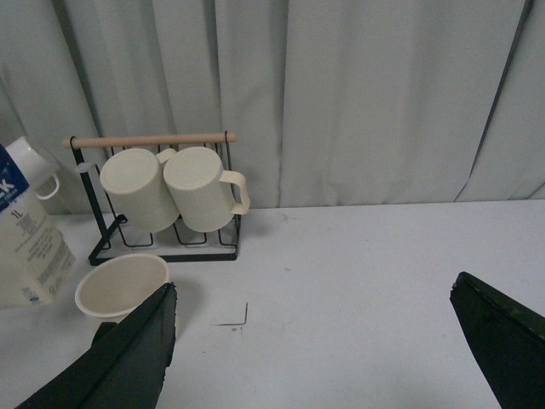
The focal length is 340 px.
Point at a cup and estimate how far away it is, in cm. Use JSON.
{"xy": [197, 181], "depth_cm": 41.4}
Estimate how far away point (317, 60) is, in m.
0.47
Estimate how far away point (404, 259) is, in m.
0.51
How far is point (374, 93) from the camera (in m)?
0.51
